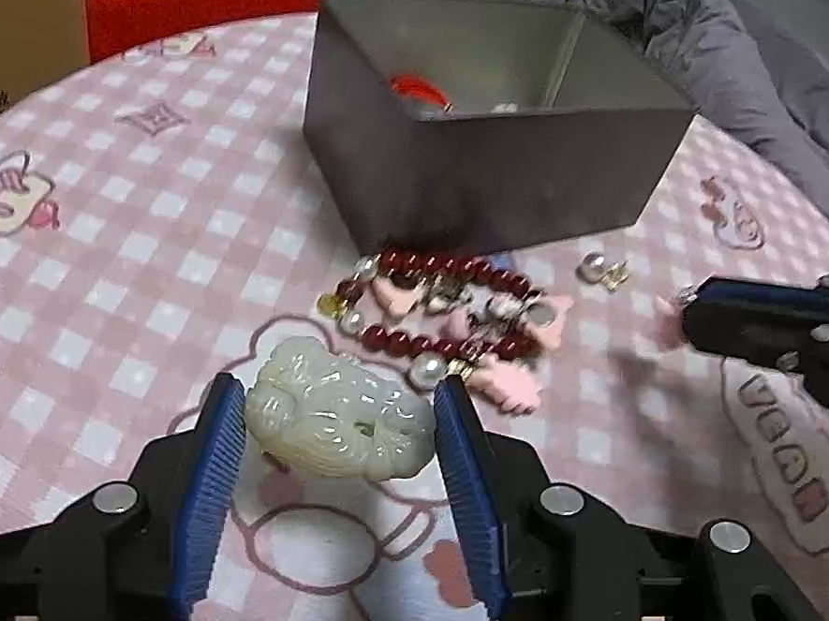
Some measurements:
Lengthwise, the pale carved jade pendant near x=337, y=424 comes in at around 4.2cm.
The grey box near x=487, y=176 lies at roughly 19.0cm from the camera.
As the crow flies, the pink checked tablecloth near x=112, y=251 to the pearl earring near x=599, y=270 is 18.9cm.
